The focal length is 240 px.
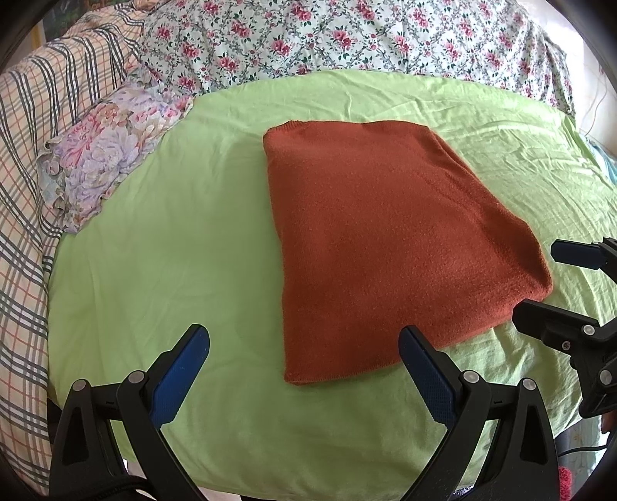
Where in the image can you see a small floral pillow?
(104, 154)

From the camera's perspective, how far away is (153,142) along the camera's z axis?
1.432 feet

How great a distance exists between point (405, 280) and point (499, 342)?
0.109m

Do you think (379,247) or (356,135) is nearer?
(379,247)

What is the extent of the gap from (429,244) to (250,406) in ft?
0.602

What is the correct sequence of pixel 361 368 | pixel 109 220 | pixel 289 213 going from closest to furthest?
1. pixel 361 368
2. pixel 289 213
3. pixel 109 220

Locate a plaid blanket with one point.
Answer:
[35,127]

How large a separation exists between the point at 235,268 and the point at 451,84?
62.6 centimetres

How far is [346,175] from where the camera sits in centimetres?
21.8

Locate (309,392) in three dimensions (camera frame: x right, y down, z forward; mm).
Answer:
(4, 93, 149)

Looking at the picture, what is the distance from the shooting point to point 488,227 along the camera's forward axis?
17.2cm

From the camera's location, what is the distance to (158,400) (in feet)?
0.198

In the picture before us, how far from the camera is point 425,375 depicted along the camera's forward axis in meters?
0.080

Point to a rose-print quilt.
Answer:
[347, 39]

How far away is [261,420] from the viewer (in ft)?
0.461

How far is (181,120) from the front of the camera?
0.459m

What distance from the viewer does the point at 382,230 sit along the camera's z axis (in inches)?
7.10

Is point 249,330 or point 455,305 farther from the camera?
point 249,330

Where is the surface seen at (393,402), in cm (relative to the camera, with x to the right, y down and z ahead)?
(6.2, 9.8, 13.5)

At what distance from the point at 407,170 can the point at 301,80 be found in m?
0.398
